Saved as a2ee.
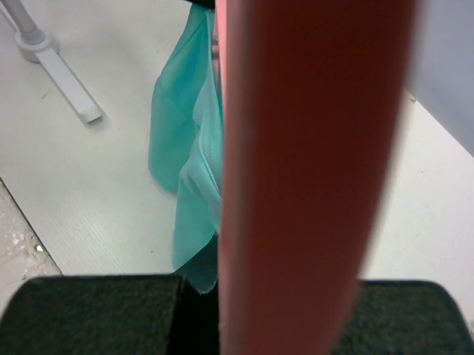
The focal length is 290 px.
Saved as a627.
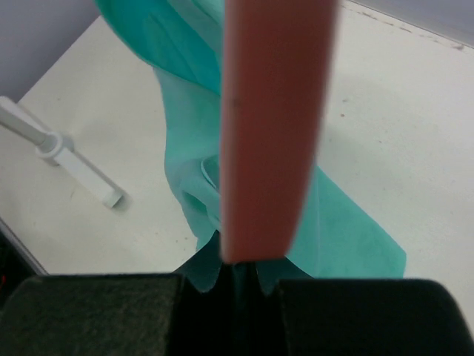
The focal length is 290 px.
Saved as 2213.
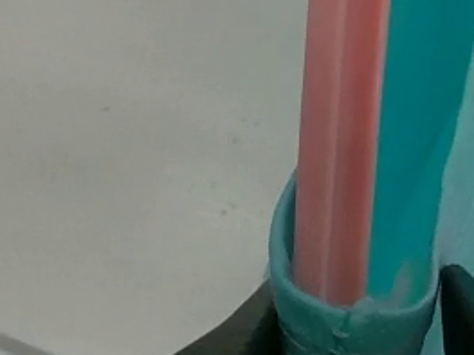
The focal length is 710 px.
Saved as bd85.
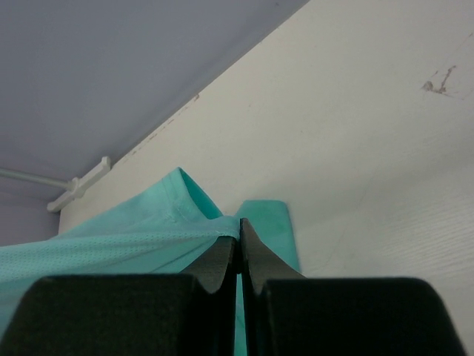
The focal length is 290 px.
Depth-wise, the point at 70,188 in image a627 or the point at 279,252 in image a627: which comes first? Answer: point at 279,252 in image a627
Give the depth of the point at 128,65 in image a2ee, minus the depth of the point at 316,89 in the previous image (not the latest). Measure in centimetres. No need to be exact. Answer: 42
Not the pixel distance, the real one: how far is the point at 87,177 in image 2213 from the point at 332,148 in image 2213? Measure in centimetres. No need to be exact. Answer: 37
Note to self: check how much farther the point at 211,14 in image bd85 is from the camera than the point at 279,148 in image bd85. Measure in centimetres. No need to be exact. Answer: 7
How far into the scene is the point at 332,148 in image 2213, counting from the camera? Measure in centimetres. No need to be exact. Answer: 11
